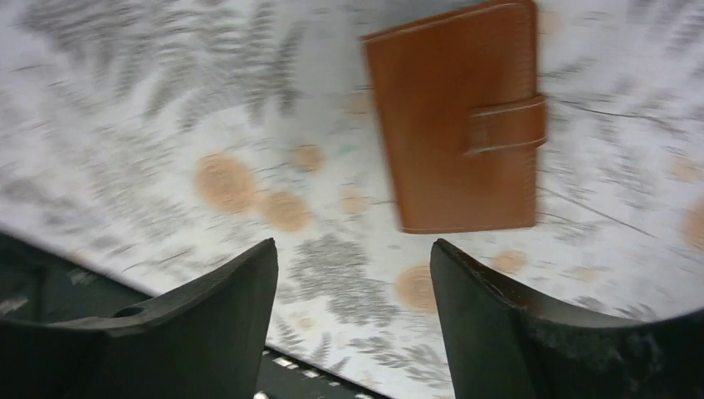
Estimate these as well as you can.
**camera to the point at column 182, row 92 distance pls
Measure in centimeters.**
About 20.0 centimeters

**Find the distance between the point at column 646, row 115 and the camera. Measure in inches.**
About 7.0 inches

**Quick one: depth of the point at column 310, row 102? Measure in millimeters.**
About 195 millimeters

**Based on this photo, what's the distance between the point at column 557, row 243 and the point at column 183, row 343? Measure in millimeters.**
About 211 millimeters

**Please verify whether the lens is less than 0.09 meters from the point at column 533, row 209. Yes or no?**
No

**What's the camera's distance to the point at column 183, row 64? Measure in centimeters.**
About 19.3 centimeters

